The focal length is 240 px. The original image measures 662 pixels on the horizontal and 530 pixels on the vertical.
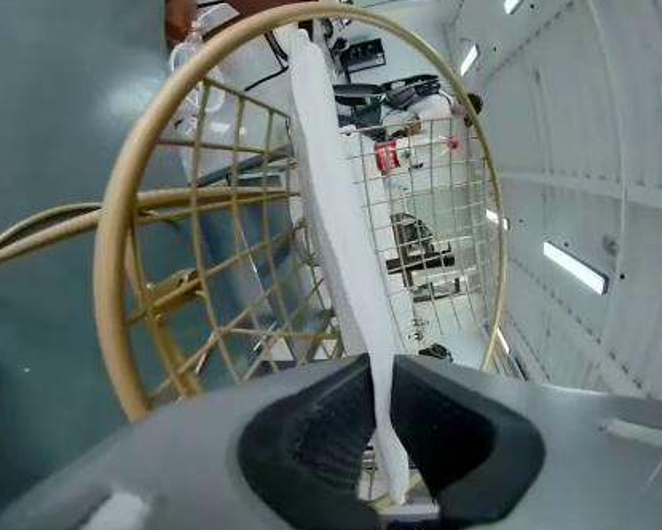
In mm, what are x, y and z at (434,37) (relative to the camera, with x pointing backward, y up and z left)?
(-3779, 5235, -2169)

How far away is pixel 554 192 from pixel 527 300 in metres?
2.372

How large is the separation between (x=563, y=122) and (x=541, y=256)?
6.920 ft

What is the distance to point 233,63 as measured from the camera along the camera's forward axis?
4.312ft

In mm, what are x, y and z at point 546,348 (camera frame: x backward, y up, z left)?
(-3082, -1578, -3607)

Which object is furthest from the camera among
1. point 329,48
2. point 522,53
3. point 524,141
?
point 329,48

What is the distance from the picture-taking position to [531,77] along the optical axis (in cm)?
184.5

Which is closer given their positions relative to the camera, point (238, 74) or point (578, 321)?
point (238, 74)

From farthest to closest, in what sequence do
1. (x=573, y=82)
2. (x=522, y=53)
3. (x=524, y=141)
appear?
1. (x=524, y=141)
2. (x=522, y=53)
3. (x=573, y=82)

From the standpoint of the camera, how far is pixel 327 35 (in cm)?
340.0

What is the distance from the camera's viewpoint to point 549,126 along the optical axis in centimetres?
189.9

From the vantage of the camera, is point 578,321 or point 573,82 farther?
point 578,321

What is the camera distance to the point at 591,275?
1464mm

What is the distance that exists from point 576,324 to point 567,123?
252.6 centimetres

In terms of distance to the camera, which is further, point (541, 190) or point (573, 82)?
point (541, 190)

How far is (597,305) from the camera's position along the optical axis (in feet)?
5.636

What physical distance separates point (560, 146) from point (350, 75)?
4.821m

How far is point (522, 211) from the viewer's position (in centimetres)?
327.0

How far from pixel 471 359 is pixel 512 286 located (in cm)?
195.9

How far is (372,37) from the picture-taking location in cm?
403.1

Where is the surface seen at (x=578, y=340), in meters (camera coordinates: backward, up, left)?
(-2.060, -1.085, -3.057)

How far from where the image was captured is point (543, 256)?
2.857m

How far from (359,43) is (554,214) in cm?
538.6
